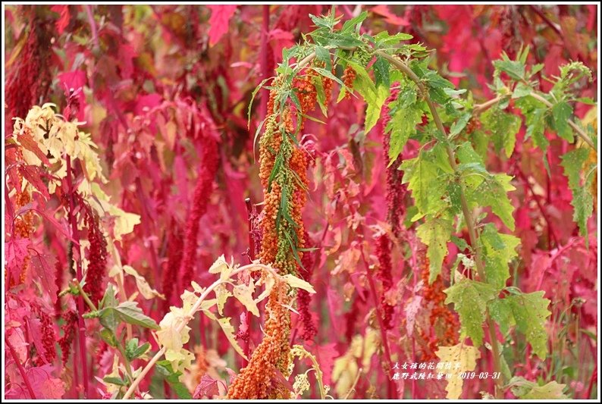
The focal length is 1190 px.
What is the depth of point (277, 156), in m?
1.370
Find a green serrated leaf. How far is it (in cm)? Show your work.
Pixel: (577, 187)
Opposite edges: (573, 150), (586, 239)
Apparent span = sqrt((586 - 573)^2 + (239 - 150)^2) = 90 px
True span: about 13.2 cm
Depth = focal length * true span / apparent span = 1190 * 13.2 / 90 = 174.5 cm
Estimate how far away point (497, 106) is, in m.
1.762
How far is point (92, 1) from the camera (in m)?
2.261
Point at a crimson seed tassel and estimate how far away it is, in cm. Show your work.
Pixel: (198, 208)
Opposite edges: (181, 290), (211, 139)
Apparent span = sqrt((211 - 181)^2 + (290 - 139)^2) = 154 px
True span: about 24.2 cm
Depth = focal length * true span / apparent span = 1190 * 24.2 / 154 = 187.0 cm
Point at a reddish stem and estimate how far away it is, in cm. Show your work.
Pixel: (79, 277)
Opposite edges: (68, 155), (84, 398)
Apparent span = sqrt((84 - 68)^2 + (398 - 155)^2) = 244 px
True span: about 33.9 cm
Depth = focal length * true span / apparent span = 1190 * 33.9 / 244 = 165.3 cm
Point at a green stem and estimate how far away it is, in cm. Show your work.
Pixel: (464, 205)
Opposite edges: (403, 63), (500, 396)
Apparent span = sqrt((500 - 403)^2 + (396 - 63)^2) = 347 px
True span: about 45.7 cm
Depth = focal length * true span / apparent span = 1190 * 45.7 / 347 = 156.7 cm
